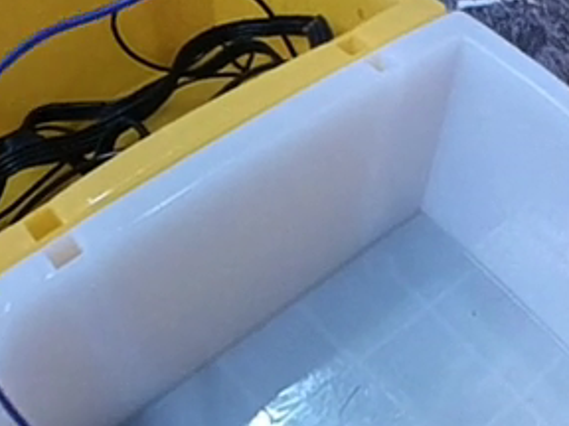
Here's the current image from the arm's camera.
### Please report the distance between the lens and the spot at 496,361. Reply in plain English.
The distance between the lens and the spot at 496,361 is 0.199 metres.

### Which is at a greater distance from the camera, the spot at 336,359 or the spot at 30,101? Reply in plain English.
Measured from the camera, the farther of the spot at 336,359 and the spot at 30,101 is the spot at 30,101.

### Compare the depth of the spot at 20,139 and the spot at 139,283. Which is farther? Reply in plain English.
In terms of distance to the camera, between the spot at 20,139 and the spot at 139,283 the larger belongs to the spot at 20,139.

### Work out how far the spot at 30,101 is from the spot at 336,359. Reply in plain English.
A straight line from the spot at 30,101 to the spot at 336,359 would be 0.144 metres long.

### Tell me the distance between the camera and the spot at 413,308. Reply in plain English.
Along the camera's viewing axis, the spot at 413,308 is 0.210 metres out.

